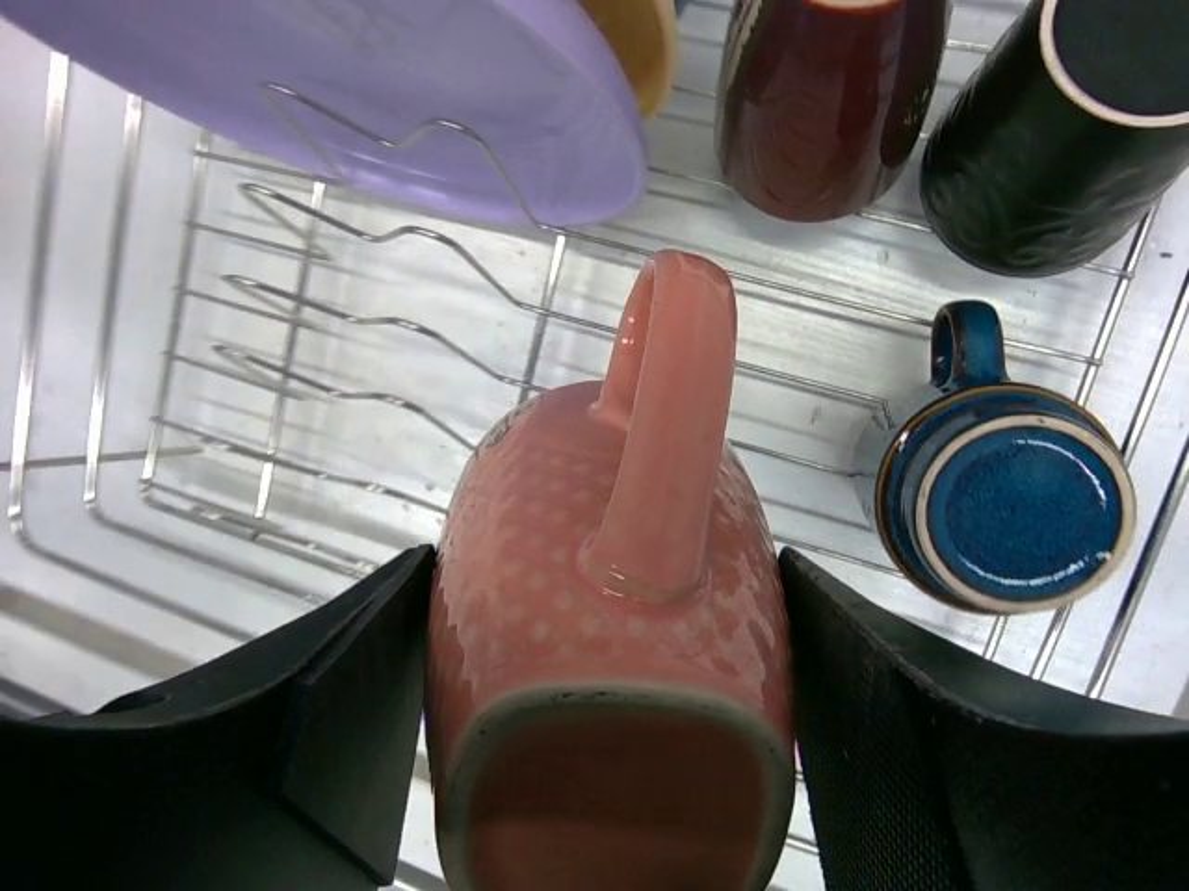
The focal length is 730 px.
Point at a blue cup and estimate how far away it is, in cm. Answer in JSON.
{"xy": [996, 492], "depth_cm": 18.0}
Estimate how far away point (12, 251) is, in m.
0.37
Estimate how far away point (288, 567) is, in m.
0.35
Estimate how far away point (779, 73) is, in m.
0.19
